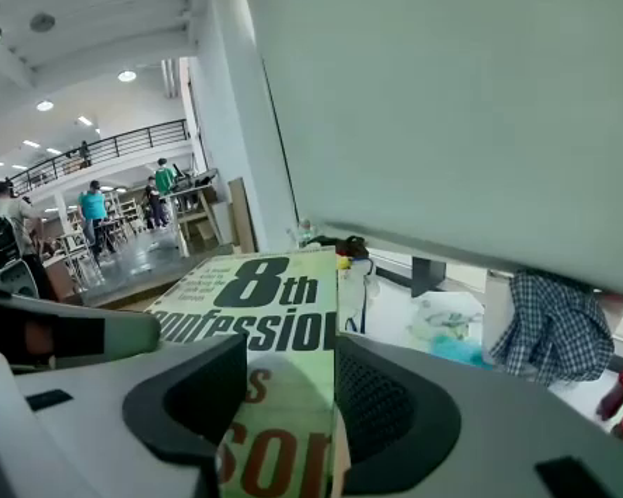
the spot at (453,218) depth estimate (meters): 0.5
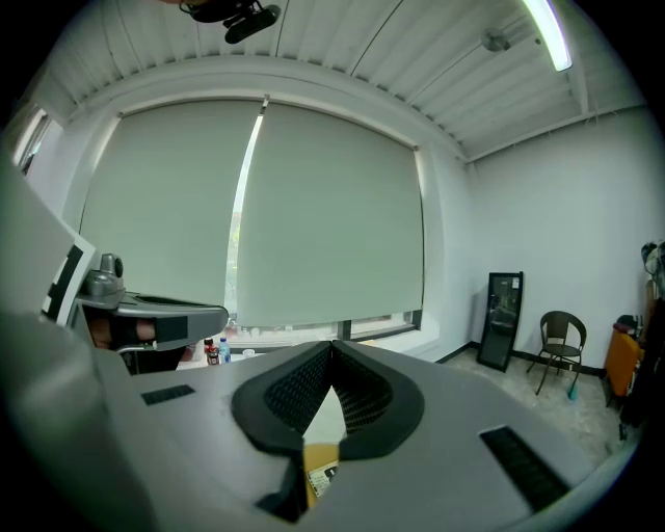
the spot at (203,245) depth estimate (meters): 0.9
